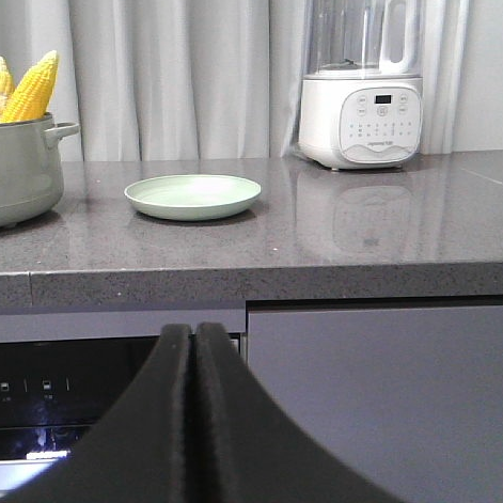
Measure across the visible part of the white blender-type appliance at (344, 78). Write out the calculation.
Actual span ≈ 20.7 cm
Opposite edges: (303, 78), (420, 79)
Span in pixels = √((420 - 303)² + (79 - 78)²) = 117 px
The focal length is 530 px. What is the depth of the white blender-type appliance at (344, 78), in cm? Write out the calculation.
Depth = focal length × actual span / span in pixels = 530 × 20.7 / 117 = 93.8 cm
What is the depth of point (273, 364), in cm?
60.0
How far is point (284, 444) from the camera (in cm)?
7.2
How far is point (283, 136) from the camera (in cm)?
114.8
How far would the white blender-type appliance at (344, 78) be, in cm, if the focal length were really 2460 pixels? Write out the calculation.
Depth = focal length × actual span / span in pixels = 2460 × 20.7 / 117 = 435.2 cm
